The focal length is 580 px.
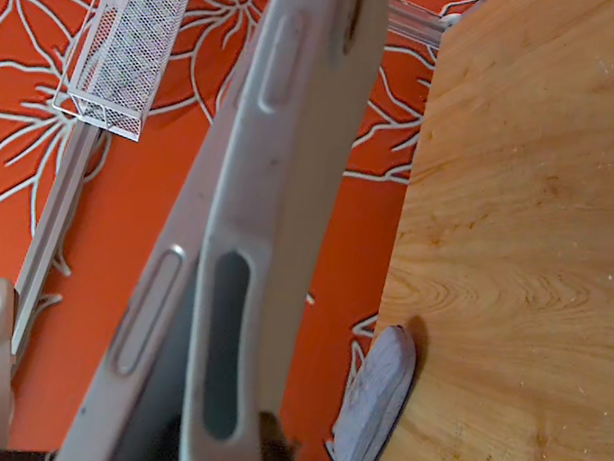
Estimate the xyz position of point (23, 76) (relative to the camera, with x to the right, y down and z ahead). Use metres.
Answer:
(-0.379, -0.188, 0.705)

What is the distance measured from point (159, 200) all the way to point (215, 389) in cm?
70.9

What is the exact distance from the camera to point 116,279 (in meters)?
0.738

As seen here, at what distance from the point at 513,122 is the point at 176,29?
385 mm

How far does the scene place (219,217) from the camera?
76 millimetres

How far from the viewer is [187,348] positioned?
0.257 ft

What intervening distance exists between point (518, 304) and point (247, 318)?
0.468 meters

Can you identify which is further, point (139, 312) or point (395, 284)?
point (395, 284)

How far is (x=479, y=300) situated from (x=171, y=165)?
0.412 metres

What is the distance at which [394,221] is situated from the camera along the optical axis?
0.836 m

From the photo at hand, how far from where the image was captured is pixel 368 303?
2.693 ft

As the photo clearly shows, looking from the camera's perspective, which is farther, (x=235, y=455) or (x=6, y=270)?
(x=6, y=270)

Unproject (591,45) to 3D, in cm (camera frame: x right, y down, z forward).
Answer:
(23.2, -14.7, 49.8)

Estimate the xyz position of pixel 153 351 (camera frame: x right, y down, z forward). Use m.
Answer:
(-0.020, 0.014, 0.077)

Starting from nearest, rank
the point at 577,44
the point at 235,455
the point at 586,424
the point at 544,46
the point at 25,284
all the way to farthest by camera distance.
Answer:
the point at 235,455, the point at 586,424, the point at 577,44, the point at 544,46, the point at 25,284

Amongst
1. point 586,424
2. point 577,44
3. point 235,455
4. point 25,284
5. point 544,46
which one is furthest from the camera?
point 25,284

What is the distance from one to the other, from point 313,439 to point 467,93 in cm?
44.6

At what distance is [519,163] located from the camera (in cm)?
55.4

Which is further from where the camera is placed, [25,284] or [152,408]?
[25,284]

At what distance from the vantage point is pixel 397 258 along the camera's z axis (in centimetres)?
75.6

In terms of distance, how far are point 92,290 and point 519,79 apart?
21.49 inches

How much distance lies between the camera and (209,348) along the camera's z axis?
0.239 feet

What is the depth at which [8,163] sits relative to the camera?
69.9cm
